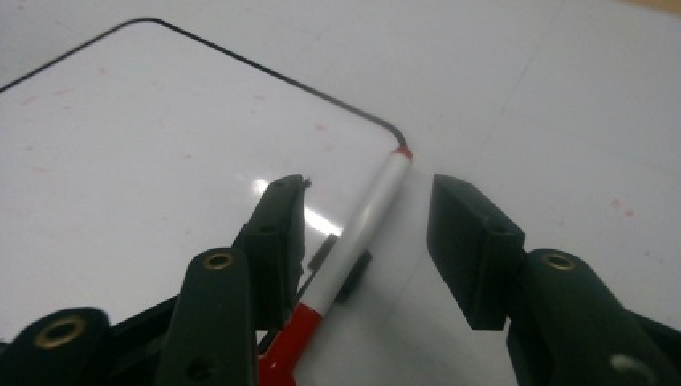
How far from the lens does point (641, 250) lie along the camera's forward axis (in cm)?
13.9

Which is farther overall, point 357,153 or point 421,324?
point 357,153

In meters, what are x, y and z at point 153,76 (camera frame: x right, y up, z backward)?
(-0.105, 0.066, -0.196)

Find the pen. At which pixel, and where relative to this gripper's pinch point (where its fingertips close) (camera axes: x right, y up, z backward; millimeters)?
(354, 234), offset (-3, -9, -22)

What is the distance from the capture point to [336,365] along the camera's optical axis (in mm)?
116

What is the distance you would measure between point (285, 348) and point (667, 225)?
16.2cm

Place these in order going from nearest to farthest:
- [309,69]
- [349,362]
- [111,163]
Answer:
1. [349,362]
2. [111,163]
3. [309,69]

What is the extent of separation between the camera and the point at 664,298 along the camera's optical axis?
0.420ft

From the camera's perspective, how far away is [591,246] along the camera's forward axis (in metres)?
0.140

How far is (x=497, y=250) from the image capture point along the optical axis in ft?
0.235

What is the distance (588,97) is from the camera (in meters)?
0.189

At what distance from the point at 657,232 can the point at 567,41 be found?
0.444ft

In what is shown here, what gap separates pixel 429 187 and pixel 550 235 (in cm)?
5.2

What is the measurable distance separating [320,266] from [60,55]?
0.707 ft

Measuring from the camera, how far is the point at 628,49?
213 mm

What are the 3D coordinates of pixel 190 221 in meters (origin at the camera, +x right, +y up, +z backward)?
(-0.062, -0.012, -0.144)

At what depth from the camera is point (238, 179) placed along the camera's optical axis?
0.510 feet

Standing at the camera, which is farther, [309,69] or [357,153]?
[309,69]
